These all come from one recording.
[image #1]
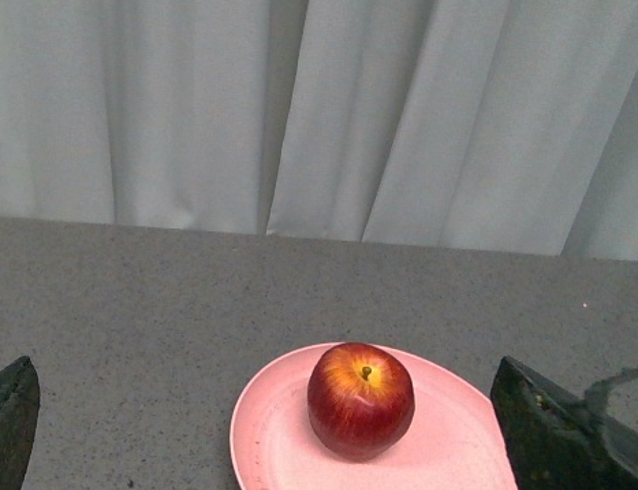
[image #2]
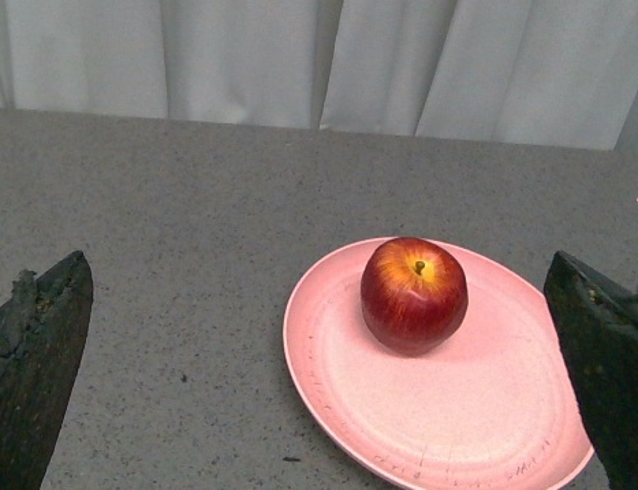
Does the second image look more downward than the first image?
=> yes
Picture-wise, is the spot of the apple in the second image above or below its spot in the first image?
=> above
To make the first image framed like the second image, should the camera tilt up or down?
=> down
